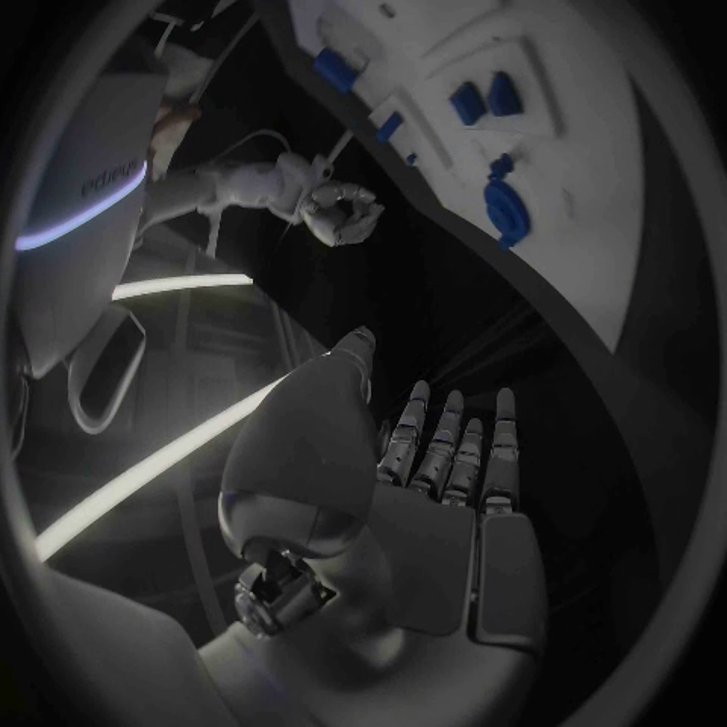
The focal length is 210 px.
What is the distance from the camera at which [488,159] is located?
146 mm

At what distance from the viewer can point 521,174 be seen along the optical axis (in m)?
0.119

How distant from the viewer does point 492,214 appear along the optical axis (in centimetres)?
18.7

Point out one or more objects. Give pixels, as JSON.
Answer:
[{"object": "palm", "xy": [439, 530]}]

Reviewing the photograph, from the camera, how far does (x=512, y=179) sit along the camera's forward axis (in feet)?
0.443
